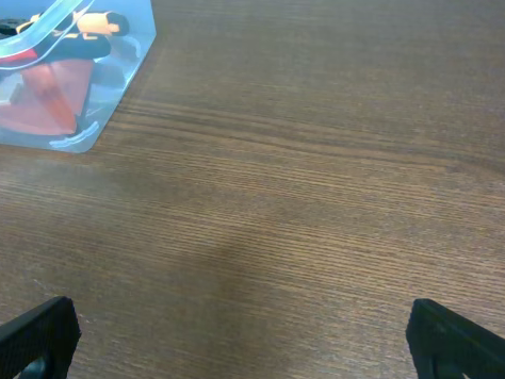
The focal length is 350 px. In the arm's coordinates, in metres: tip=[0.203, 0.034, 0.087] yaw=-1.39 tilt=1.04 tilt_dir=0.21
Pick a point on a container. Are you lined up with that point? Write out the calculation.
Container: pixel (15, 95)
Going straight down, the gripper lands at: (247, 367)
Offset right in the picture ~ -0.176 m
Offset up in the picture ~ 0.183 m
Picture right, in the arm's axes = (cos(yaw), sin(yaw)) = (cos(-1.39), sin(-1.39)) = (0.180, -0.984)
Picture up, in the arm's axes = (-sin(yaw), cos(yaw)) = (0.984, 0.180)
Move = offset right * picture right + offset up * picture up = -0.176 * (0.180, -0.984) + 0.183 * (0.984, 0.180) = (0.148, 0.206) m
New position = tip + move = (0.203, 0.034) + (0.148, 0.206) = (0.351, 0.240) m
Distance to move = sqrt(0.148**2 + 0.206**2) = 0.254 m
Lined up (within 0.02 m)? 0.254 >= 0.02, so no
